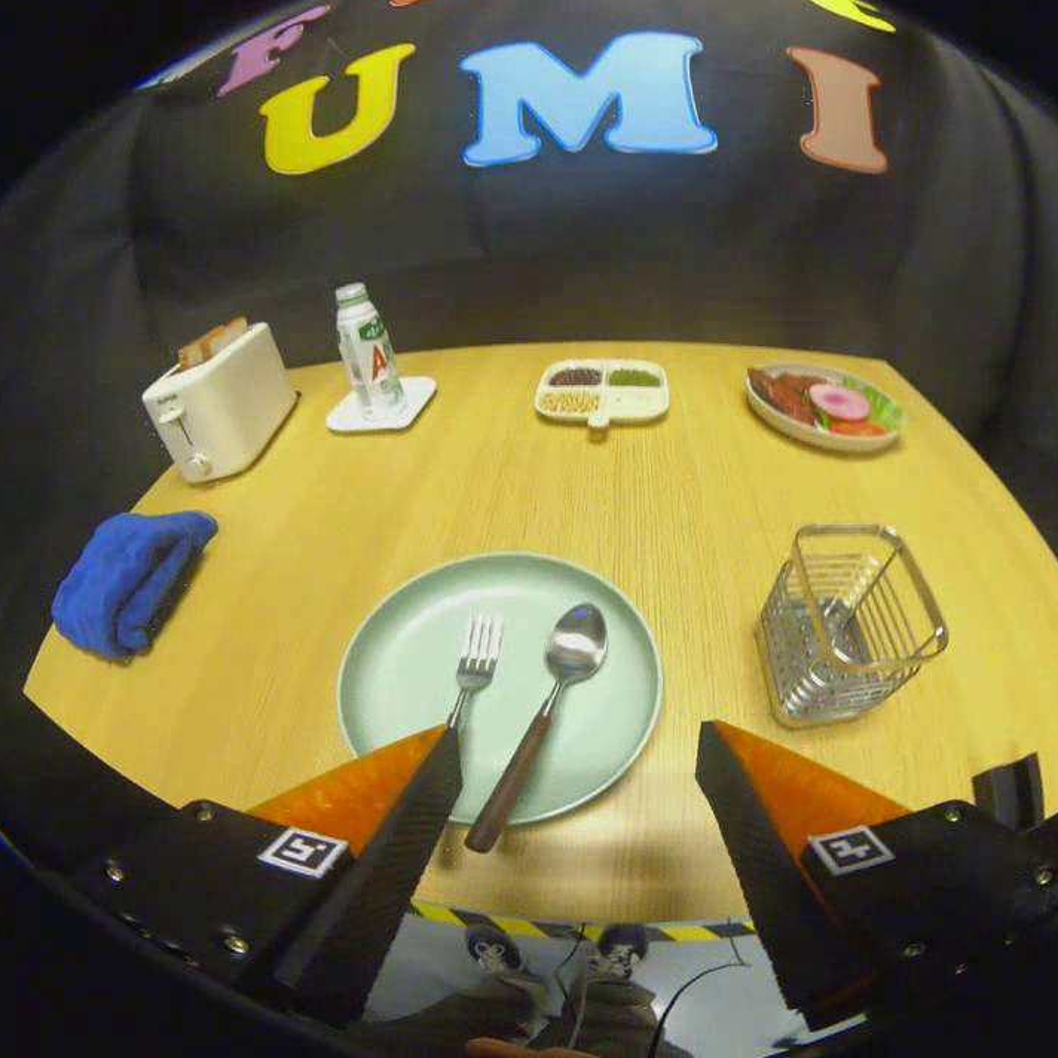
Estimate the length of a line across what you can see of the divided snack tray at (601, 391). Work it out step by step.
Physical size ≈ 15.7 cm
Edge pixels: (535, 393), (669, 393)
Size in pixels = 669 − 535 = 134 px
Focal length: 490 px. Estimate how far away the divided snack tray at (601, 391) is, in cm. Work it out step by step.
Distance from the camera = focal length × physical size / size in pixels = 490 × 15.7 / 134 = 57.4 cm
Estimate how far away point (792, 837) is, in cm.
7.6
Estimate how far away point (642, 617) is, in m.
0.294
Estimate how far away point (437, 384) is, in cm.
65.0
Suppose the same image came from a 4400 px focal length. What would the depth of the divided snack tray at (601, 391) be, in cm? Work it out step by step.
Distance from the camera = focal length × physical size / size in pixels = 4400 × 15.7 / 134 = 515.5 cm
